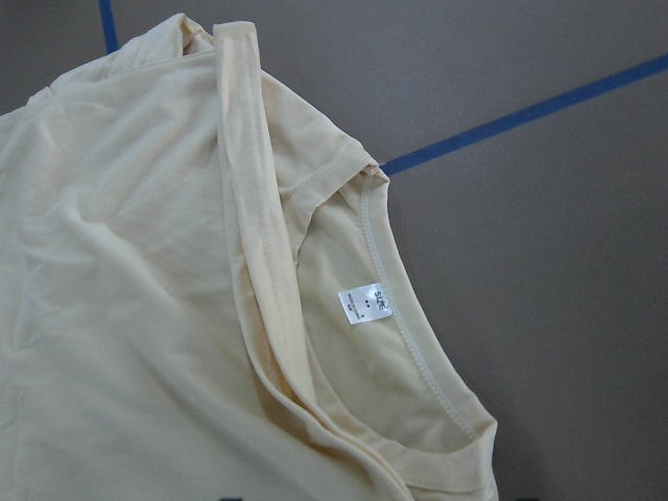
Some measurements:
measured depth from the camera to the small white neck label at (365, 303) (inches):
10.5
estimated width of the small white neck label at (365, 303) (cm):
2.4
